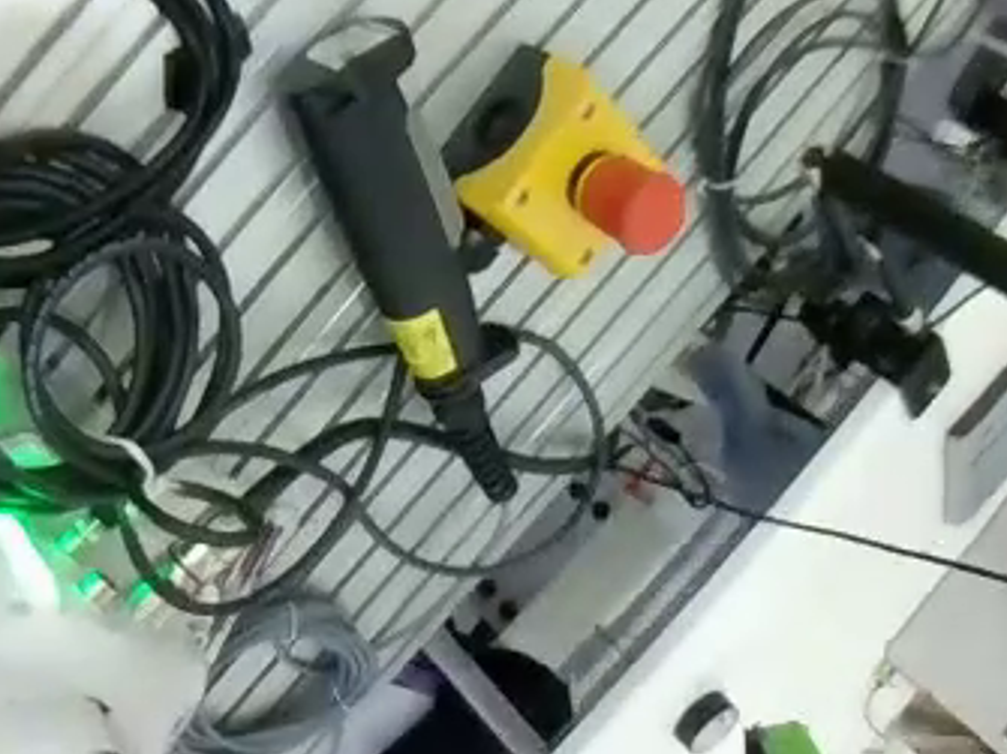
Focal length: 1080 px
Input: Test: the red button width greater than 0.02 metres? Yes or no?
Output: yes
Input: Give me the depth of the red button. [m] Number only.
Output: 0.450
